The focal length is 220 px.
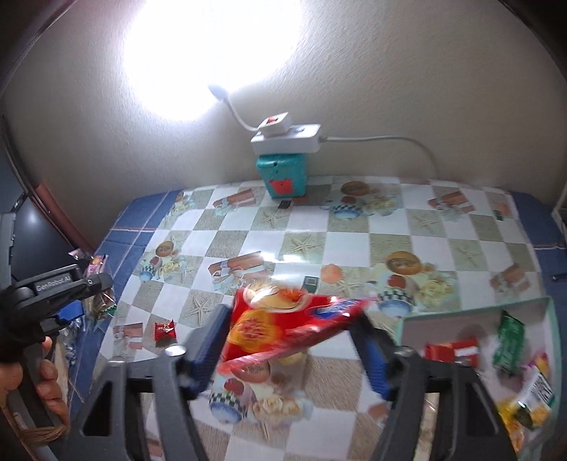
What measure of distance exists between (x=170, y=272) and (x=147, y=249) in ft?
0.385

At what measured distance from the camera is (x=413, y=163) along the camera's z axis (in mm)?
350

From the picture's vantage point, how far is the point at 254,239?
0.358 meters

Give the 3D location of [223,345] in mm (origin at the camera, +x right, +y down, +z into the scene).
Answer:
(-30, 44, 90)

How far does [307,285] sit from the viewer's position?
11.24 inches

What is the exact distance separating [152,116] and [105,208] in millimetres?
585

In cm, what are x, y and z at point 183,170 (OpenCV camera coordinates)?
(-26.4, -20.2, 48.2)

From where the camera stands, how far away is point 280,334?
93mm

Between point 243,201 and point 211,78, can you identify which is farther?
point 243,201

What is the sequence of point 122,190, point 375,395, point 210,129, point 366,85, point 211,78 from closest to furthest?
point 375,395 < point 366,85 < point 211,78 < point 210,129 < point 122,190

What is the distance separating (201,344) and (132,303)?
371 millimetres

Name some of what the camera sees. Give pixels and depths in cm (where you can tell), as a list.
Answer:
- pale green box [475, 309]
- red snack packet [284, 330]: 9.4 cm
- teal box [282, 174]: 35.5 cm
- small red candy [165, 330]: 26.8 cm
- checked tablecloth [354, 241]: 31.3 cm

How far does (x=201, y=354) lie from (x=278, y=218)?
0.319 meters

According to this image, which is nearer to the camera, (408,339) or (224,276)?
(408,339)

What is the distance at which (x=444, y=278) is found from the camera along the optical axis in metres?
0.241

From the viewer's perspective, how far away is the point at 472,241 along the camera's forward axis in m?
0.259

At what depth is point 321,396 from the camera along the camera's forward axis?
19.7cm

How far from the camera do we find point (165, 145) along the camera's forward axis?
42.6 centimetres
